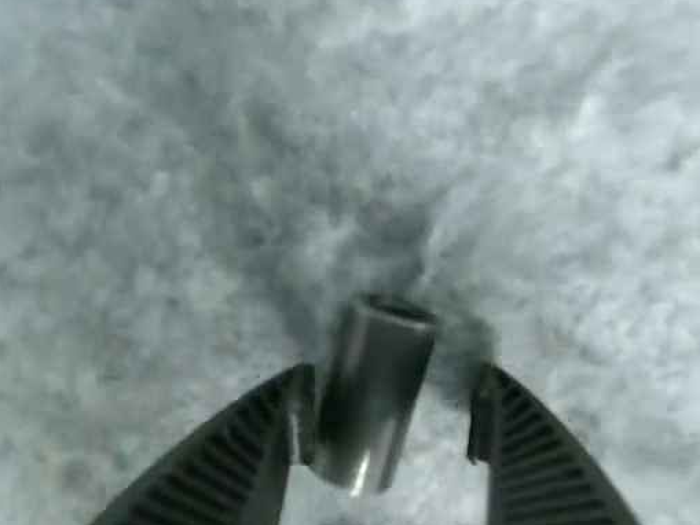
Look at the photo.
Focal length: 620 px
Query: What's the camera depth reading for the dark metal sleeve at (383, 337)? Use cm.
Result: 11.7 centimeters
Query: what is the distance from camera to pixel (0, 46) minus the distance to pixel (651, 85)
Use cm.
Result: 2.2 centimeters
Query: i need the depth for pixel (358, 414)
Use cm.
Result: 12.0 centimeters
